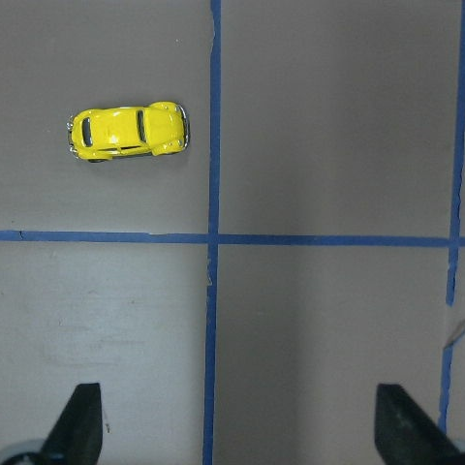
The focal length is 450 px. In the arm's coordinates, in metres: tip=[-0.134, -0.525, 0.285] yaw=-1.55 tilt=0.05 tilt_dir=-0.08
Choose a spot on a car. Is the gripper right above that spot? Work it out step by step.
Car: pixel (128, 132)
Going straight down, the gripper lands at: (211, 277)
Offset right in the image ≈ -0.075 m
Offset up in the image ≈ 0.137 m
Image right, in the arm's axes = (cos(yaw), sin(yaw)) = (cos(-1.55), sin(-1.55)) = (0.021, -1.000)
Image up, in the arm's axes = (-sin(yaw), cos(yaw)) = (1.000, 0.021)
Move = offset right × image right + offset up × image up = -0.075 × (0.021, -1.000) + 0.137 × (1.000, 0.021) = (0.135, 0.078) m
Target = tip + move = (-0.134, -0.525) + (0.135, 0.078) = (0.001, -0.447) m
Distance to move = √(0.135² + 0.078²) = 0.156 m
Lined up (within 0.02 m)? 0.156 ≥ 0.02, so no
